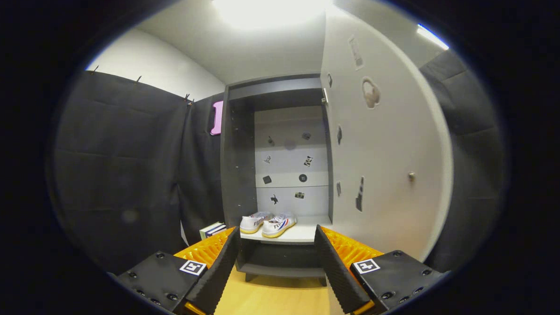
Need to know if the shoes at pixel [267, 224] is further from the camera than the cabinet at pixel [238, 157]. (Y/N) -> N
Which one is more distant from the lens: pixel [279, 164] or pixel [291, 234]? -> pixel [279, 164]
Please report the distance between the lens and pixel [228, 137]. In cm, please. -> around 51.5 centimeters
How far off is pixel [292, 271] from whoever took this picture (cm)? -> around 42.2 centimeters
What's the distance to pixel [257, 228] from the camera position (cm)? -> around 48.6 centimeters
